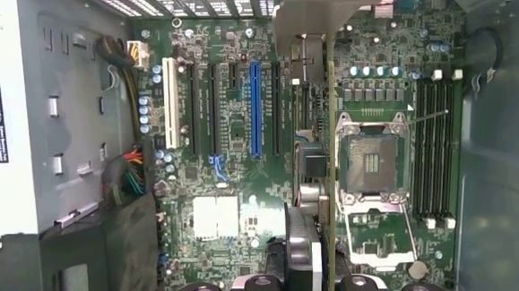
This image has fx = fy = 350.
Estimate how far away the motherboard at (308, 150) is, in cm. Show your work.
True size ≈ 30.4 cm
Endpoints: (155, 160), (458, 141)
Size in pixels = √((458 − 155)² + (160 − 141)²) = 304 px
Depth = focal length × true size ÷ size in pixels = 350 × 30.4 ÷ 304 = 35.0 cm
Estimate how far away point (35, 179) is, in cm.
20.8
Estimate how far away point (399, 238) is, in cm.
36.8
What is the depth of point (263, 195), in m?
0.36
